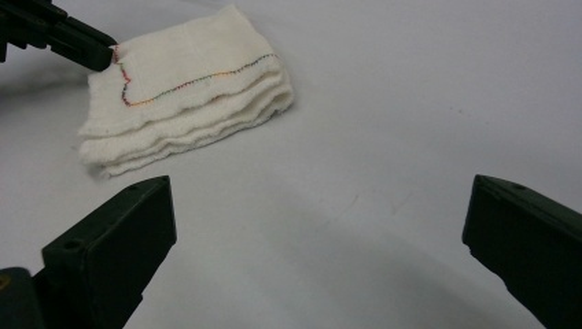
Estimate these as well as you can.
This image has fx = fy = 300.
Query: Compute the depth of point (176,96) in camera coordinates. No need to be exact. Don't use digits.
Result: two hundred two millimetres
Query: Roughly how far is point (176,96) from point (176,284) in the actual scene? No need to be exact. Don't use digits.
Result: one hundred twenty-three millimetres
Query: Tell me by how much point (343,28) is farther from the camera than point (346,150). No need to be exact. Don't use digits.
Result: seventy-four millimetres
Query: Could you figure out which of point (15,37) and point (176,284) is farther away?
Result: point (15,37)
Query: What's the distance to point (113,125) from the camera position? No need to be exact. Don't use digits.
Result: one hundred ninety-nine millimetres
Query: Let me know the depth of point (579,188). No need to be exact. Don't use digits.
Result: one hundred thirty millimetres
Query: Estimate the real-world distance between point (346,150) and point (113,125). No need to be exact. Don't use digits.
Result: one hundred fifty-five millimetres
